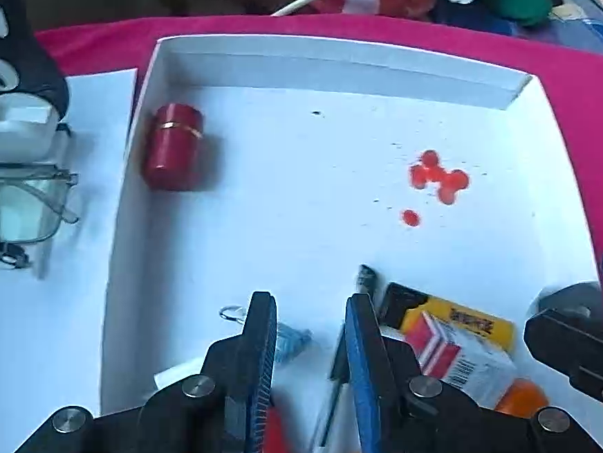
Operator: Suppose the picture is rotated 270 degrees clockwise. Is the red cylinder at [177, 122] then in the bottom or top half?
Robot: bottom
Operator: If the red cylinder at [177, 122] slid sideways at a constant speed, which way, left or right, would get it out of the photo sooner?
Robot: left
